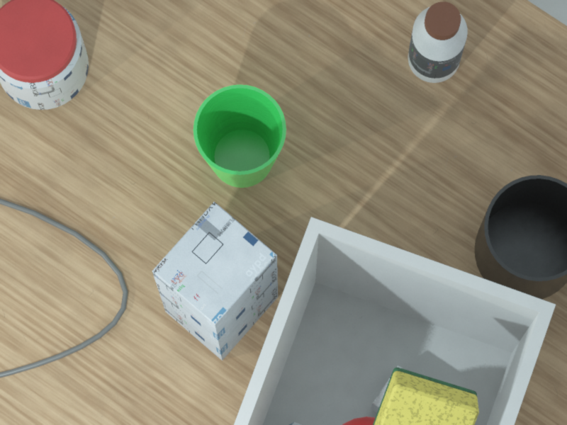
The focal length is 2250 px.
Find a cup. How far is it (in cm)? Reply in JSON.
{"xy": [239, 134], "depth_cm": 198.1}
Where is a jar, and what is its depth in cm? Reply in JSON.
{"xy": [40, 54], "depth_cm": 189.9}
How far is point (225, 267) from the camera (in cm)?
175.9
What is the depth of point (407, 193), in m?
1.97
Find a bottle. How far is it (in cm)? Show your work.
Position in the image: (437, 42)
Edge pixels: (411, 36), (463, 47)
Span in the image = √((463 - 411)² + (47 - 36)²) = 53 px
Real span ≈ 4.6 cm
Distance from the camera = focal length · real span / span in the image = 2250 · 4.6 / 53 = 195.3 cm
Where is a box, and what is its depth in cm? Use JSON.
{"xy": [217, 280], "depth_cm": 175.7}
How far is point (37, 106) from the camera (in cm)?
197.3
